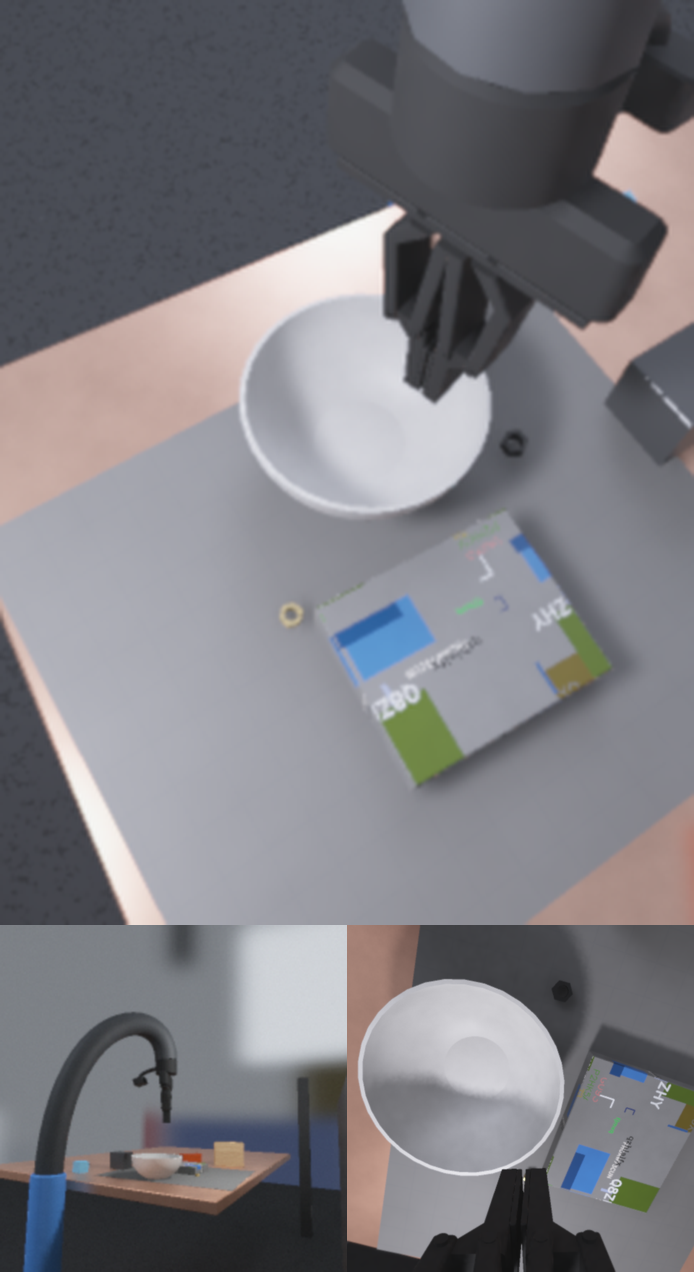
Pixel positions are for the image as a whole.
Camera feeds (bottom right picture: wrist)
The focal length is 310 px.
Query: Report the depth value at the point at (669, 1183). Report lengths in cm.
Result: Looks like 32.8 cm.
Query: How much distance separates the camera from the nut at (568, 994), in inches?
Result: Estimated at 10.3 in.
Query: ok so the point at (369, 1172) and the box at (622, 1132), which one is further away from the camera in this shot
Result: The point at (369, 1172) is further away.
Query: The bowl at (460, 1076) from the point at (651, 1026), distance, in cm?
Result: ~18.3 cm
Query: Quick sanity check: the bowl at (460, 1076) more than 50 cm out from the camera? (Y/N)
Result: N
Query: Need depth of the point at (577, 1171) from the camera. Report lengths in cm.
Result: Looks like 29.9 cm.
